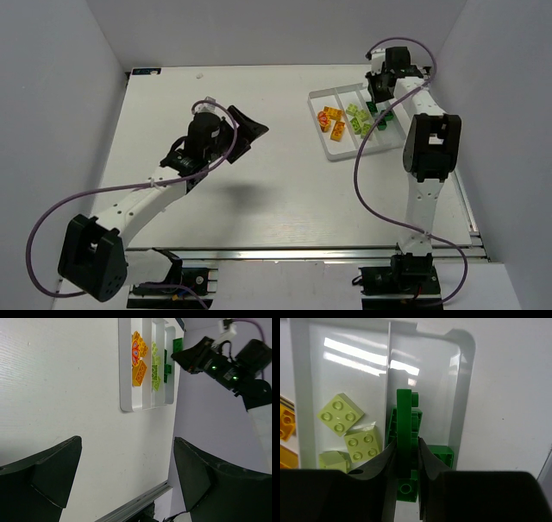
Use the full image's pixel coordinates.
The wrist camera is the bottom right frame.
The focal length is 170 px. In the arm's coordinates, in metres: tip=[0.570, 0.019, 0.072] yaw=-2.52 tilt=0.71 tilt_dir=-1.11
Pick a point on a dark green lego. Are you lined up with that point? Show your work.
Dark green lego: at (404, 420)
Spot straight below the gripper: (409, 441)
Offset right in the picture ≈ -0.005 m
Offset up in the picture ≈ 0.023 m
Picture right, in the arm's axes = (cos(yaw), sin(yaw)) = (cos(-2.52), sin(-2.52)) = (-0.813, -0.582)
Picture up, in the arm's axes = (-sin(yaw), cos(yaw)) = (0.582, -0.813)
Move = offset right × picture right + offset up × picture up = -0.005 × (-0.813, -0.582) + 0.023 × (0.582, -0.813) = (0.017, -0.016) m
Target = tip + move = (0.570, 0.019) + (0.017, -0.016) = (0.587, 0.003) m
Distance to move = √(0.017² + (-0.016)²) = 0.023 m
Lined up (within 0.02 m)? 0.023 ≥ 0.02, so no
